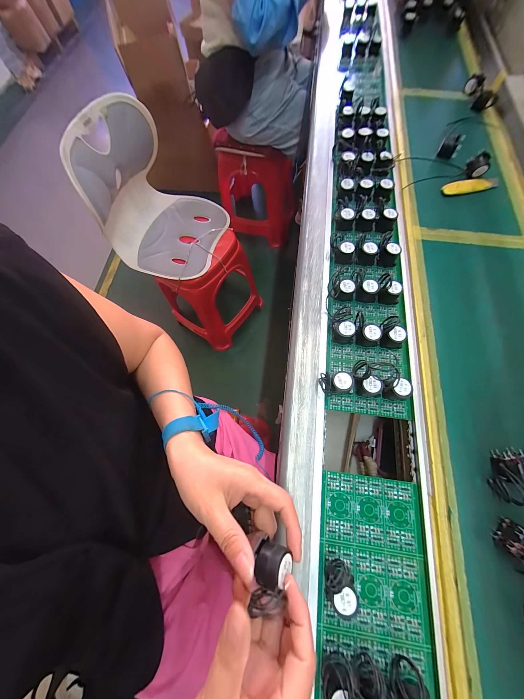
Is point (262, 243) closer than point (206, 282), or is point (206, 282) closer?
point (206, 282)

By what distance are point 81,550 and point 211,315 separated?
0.789m

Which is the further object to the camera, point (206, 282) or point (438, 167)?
point (206, 282)

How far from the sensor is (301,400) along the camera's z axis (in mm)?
291

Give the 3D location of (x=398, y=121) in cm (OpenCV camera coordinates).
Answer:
(26.4, -43.8, 45.0)

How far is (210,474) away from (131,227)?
91.1 cm

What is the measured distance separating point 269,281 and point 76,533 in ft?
4.497

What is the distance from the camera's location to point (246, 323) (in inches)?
46.54

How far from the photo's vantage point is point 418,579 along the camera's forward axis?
236 mm

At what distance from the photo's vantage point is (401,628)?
22.4 centimetres

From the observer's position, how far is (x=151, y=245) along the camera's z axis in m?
0.824

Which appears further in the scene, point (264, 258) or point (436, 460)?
point (264, 258)

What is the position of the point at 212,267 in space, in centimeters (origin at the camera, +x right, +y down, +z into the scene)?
(-16.9, -27.8, 79.0)

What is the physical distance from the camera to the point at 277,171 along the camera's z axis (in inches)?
40.87

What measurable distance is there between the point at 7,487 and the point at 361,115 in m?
0.701

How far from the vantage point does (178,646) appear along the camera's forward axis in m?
0.331

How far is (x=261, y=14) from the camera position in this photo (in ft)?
2.074

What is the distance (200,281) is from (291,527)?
28.70 inches

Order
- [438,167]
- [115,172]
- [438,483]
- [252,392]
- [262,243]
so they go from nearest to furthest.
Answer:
[438,483]
[438,167]
[115,172]
[252,392]
[262,243]

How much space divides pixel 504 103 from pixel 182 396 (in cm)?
74.5

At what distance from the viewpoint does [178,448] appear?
0.776ft

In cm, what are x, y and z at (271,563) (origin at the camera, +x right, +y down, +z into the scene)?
(0.7, 16.1, 17.6)

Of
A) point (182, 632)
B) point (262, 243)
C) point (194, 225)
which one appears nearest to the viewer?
point (182, 632)
